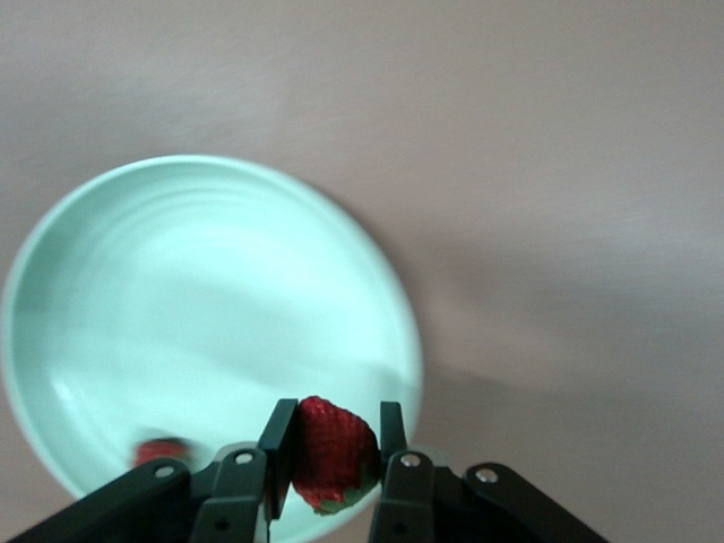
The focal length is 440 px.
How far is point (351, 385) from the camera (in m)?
0.22
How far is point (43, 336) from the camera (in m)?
0.22
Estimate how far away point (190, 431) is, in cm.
23.4
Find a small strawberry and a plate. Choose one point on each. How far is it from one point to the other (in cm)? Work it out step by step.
Small strawberry: at (164, 447), depth ≈ 22.9 cm
Plate: at (192, 291), depth ≈ 22.0 cm
Gap across the image ≈ 8.5 cm
Depth gap = 22.9 − 22.0 = 0.9 cm
Distance = √(gap across the image² + depth gap²) = √(8.5² + 0.9²) = 8.5 cm
